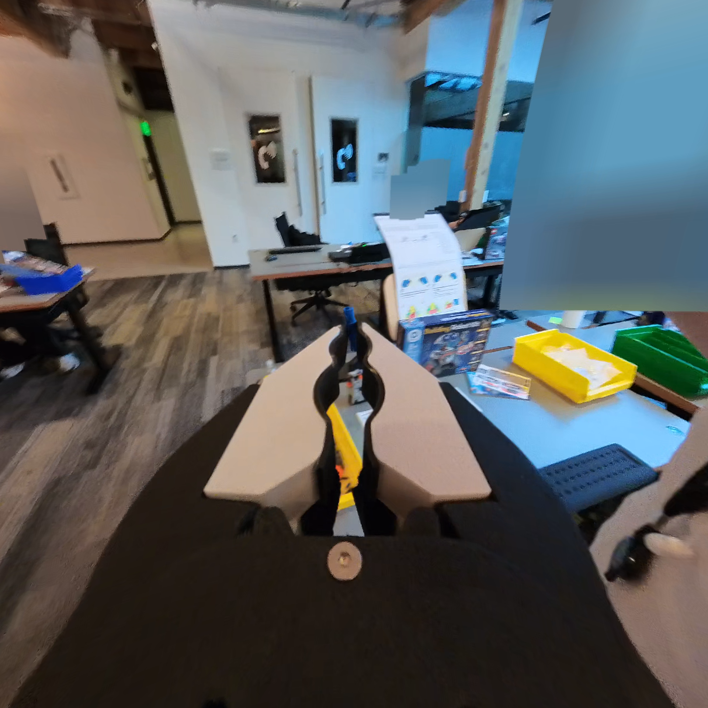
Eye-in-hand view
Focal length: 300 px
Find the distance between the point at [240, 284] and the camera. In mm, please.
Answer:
Somewhere near 4120 mm.
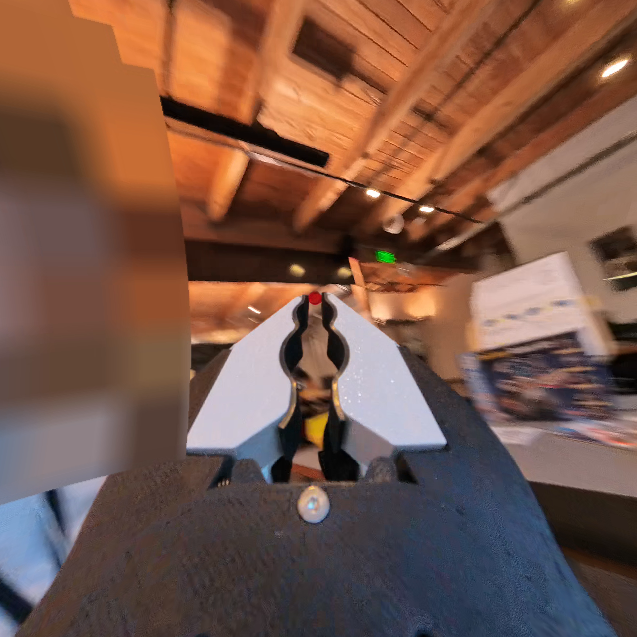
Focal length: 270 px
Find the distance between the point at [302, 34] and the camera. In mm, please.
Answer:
Somewhere near 2008 mm.
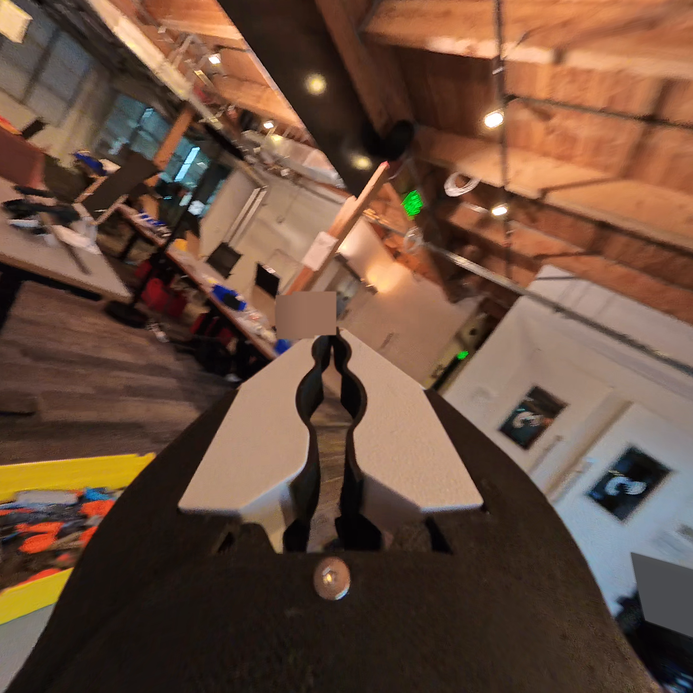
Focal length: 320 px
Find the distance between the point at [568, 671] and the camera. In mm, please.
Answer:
Somewhere near 40 mm.
